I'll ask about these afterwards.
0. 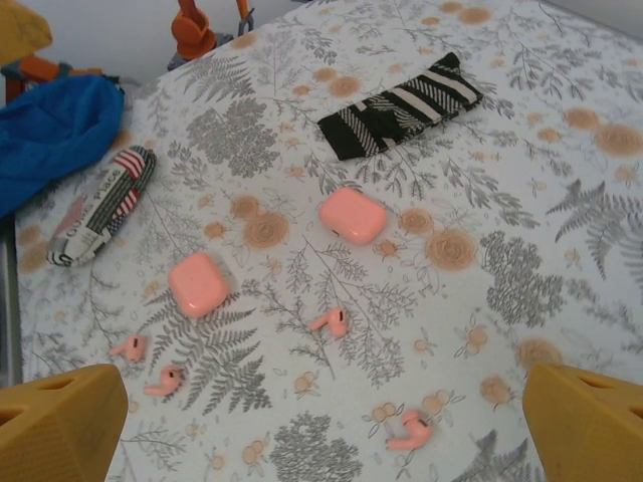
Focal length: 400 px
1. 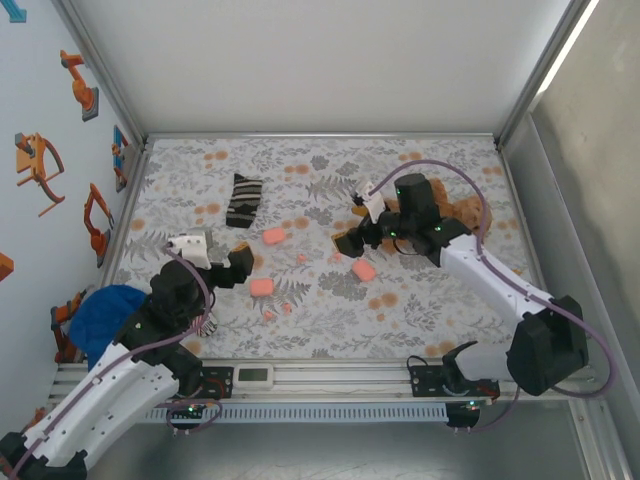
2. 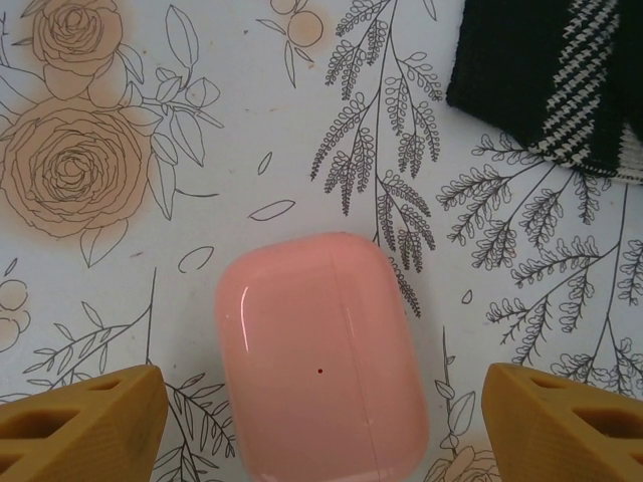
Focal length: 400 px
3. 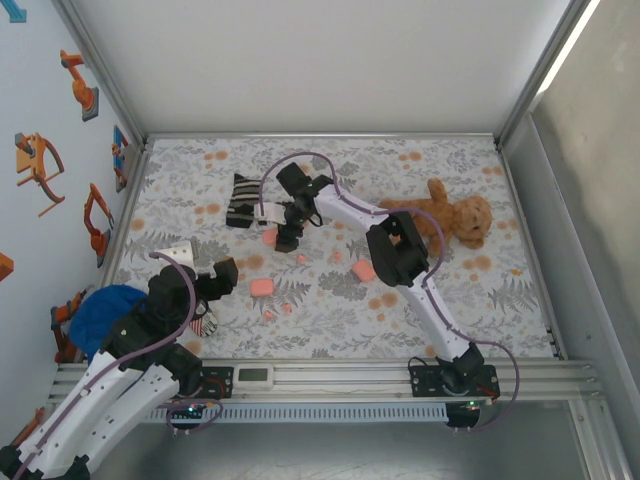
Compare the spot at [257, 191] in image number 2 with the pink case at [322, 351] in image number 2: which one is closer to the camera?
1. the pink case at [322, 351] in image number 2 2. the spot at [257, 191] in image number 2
1.

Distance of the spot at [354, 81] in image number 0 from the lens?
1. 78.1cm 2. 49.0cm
2.

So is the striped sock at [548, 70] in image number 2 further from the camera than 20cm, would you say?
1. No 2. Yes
1.

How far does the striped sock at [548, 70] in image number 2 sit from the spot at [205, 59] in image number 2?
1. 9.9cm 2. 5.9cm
1.

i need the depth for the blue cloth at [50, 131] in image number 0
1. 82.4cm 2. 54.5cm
2.

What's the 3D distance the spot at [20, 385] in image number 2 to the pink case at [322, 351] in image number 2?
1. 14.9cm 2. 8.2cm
2.

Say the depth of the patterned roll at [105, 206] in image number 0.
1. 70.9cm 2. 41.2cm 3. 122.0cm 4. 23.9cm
2.

